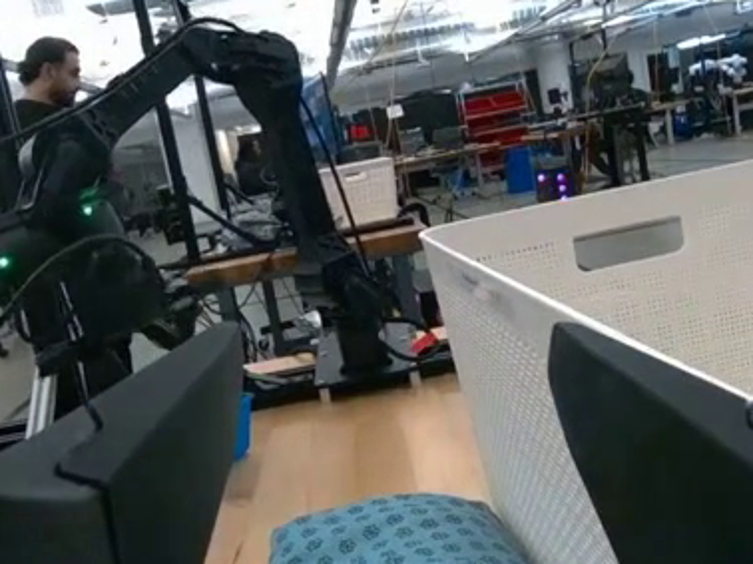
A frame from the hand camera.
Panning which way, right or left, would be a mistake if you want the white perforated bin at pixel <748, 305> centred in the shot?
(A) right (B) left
B
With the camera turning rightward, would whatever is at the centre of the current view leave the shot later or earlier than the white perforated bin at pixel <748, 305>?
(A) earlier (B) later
A
